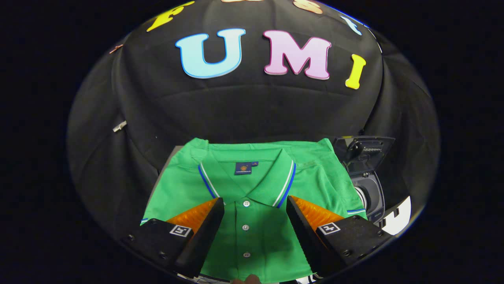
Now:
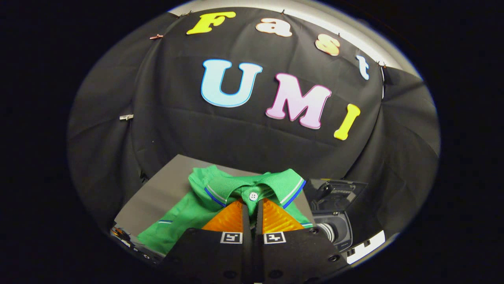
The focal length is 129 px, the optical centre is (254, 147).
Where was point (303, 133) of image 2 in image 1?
[312, 85]
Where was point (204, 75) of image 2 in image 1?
[182, 54]
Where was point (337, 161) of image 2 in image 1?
[354, 114]
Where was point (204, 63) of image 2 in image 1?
[177, 43]
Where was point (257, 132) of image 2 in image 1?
[262, 94]
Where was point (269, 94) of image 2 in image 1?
[261, 53]
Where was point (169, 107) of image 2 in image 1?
[157, 97]
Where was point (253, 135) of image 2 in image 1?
[258, 98]
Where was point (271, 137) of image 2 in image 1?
[279, 96]
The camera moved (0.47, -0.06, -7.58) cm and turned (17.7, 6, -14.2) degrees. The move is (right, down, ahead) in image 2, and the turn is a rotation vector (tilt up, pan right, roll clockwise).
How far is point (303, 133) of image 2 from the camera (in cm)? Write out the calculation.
In image 1: (312, 85)
Lens distortion: too large to triangulate
Estimated depth: about 74.5 cm
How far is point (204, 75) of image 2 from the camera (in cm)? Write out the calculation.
In image 1: (182, 54)
Lens distortion: too large to triangulate
Estimated depth: about 55.7 cm
